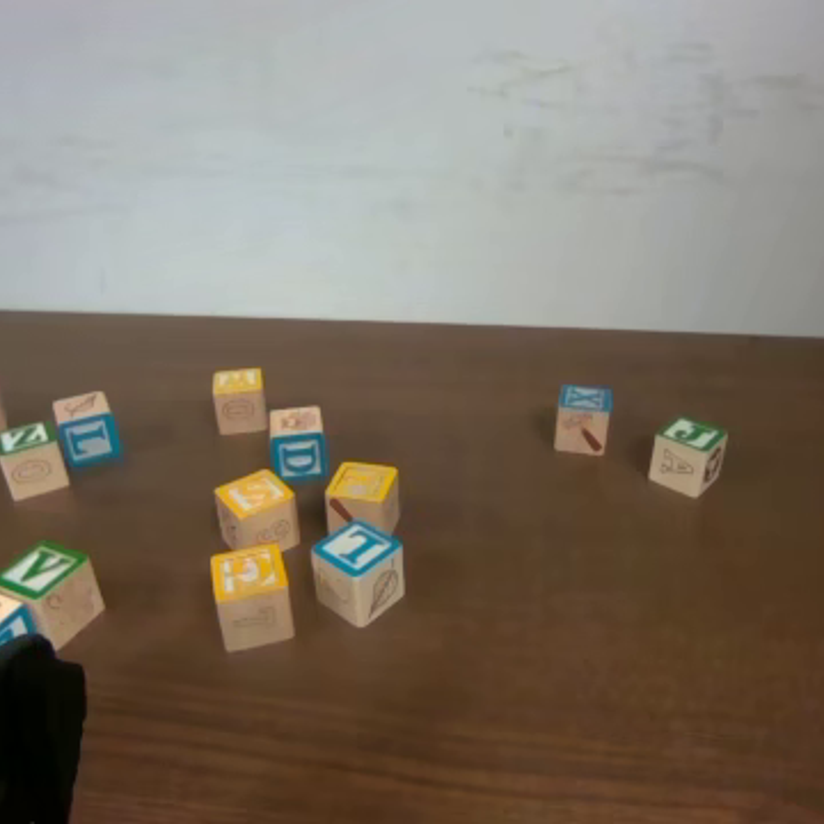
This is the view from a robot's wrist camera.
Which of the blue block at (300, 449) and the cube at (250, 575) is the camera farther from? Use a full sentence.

Checking the blue block at (300, 449) against the cube at (250, 575), the farther from the camera turns out to be the blue block.

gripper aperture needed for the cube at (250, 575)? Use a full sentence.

Edge to edge, the cube at (250, 575) spans 2.9 centimetres.

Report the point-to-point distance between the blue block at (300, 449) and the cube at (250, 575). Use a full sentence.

The vector from the blue block at (300, 449) to the cube at (250, 575) has a length of 11.6 centimetres.

